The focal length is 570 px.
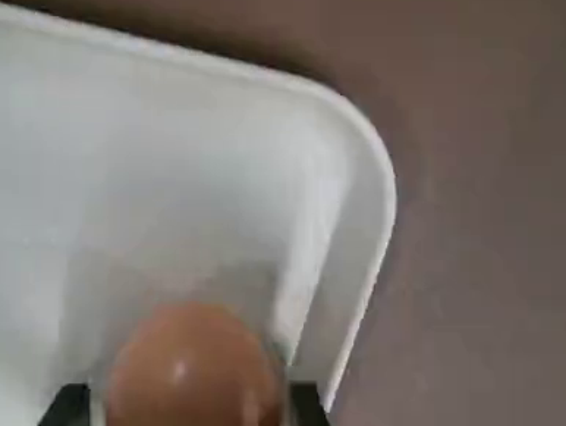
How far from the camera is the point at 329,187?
15.3 centimetres

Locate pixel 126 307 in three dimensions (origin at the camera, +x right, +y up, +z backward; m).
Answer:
(-0.042, -0.026, -0.151)

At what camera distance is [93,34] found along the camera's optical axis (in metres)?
0.122

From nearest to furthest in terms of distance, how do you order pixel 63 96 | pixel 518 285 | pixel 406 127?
pixel 63 96 < pixel 406 127 < pixel 518 285

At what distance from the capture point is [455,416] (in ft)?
0.616

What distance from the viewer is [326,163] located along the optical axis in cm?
15.1

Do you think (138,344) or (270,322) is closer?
(138,344)

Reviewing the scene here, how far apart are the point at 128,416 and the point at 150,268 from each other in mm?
37

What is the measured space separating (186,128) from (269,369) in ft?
0.213

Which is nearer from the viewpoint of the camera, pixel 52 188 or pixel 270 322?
pixel 52 188

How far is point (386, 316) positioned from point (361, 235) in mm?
31

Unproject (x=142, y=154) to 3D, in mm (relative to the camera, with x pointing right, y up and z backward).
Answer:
(-35, 15, -139)

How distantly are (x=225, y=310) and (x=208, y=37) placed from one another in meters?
0.069

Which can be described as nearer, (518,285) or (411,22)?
(411,22)

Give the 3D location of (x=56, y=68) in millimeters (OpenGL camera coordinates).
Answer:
(-53, 34, -129)

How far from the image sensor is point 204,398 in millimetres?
135

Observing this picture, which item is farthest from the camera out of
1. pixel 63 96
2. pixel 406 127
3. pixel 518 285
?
pixel 518 285

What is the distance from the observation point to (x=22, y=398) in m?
0.152

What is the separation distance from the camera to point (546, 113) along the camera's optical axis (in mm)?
162

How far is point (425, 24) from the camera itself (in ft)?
0.481

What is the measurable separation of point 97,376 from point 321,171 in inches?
3.31

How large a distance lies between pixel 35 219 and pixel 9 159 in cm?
1.6

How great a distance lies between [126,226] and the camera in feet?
0.473
